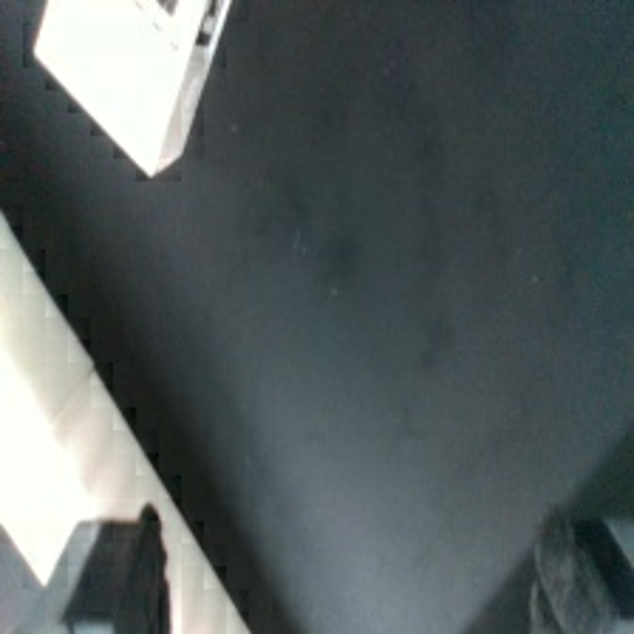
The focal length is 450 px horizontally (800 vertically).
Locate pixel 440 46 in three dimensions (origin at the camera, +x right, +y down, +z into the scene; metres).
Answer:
(0.036, -0.045, 0.136)

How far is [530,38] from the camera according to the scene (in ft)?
0.446

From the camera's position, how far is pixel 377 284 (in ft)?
0.481

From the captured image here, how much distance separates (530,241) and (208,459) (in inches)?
4.51

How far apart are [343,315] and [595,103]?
8.7 cm

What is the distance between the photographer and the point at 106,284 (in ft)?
0.467

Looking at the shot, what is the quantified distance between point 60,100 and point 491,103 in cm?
13.0

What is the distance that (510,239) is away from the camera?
14.5cm

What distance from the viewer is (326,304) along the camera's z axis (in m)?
0.147

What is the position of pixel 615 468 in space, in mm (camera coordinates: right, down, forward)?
(105, 31, 160)

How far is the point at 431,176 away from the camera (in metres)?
0.142

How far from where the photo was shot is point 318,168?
0.459 feet

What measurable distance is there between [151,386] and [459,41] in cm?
11.6

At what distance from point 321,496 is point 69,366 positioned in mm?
83

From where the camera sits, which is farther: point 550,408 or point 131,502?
point 550,408

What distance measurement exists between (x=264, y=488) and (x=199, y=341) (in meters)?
0.037

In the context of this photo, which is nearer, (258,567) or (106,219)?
(106,219)

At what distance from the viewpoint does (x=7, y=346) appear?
12.2 cm

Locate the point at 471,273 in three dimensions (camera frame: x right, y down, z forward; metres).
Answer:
(0.049, -0.007, 0.147)

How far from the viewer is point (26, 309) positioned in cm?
12.8

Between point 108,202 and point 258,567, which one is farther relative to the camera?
point 258,567
